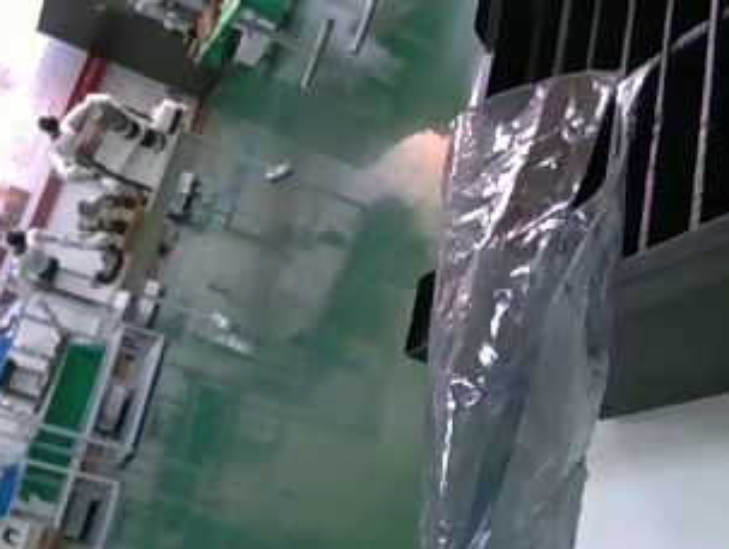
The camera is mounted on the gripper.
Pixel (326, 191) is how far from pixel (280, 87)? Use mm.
Approximately 2054 millimeters.
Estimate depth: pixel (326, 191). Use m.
Approximately 4.662 meters.
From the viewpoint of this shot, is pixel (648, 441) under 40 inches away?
Yes.
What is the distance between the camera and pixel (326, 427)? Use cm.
Approximately 356.6 centimeters.
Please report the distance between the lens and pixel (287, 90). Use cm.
Approximately 622.4 centimeters.
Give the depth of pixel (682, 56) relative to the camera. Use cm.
Approximately 52.7 centimeters.
